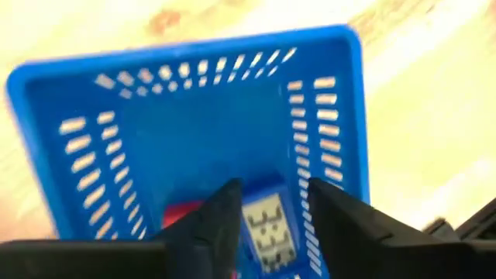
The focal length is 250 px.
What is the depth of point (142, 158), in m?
0.137
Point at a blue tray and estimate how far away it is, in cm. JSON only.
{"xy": [194, 115], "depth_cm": 13.6}
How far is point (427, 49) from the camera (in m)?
0.150
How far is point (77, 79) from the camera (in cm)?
7.8
